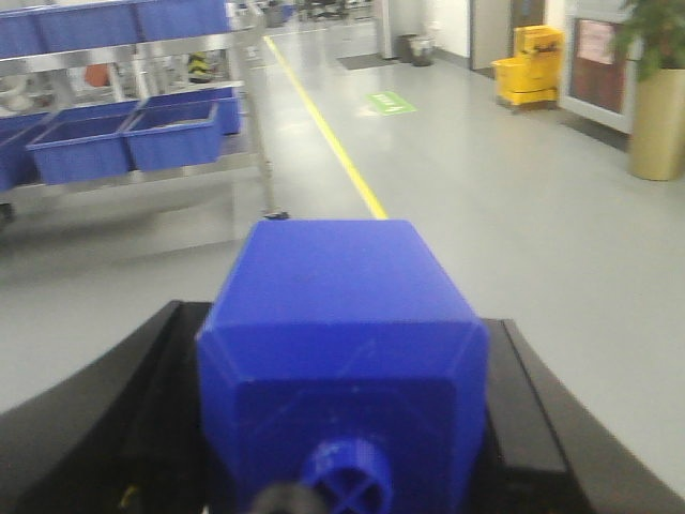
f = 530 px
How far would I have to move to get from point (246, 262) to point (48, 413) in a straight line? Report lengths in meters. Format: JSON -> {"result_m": 0.04}
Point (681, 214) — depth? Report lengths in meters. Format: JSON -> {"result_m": 2.11}
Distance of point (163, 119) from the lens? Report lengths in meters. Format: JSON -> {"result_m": 2.54}
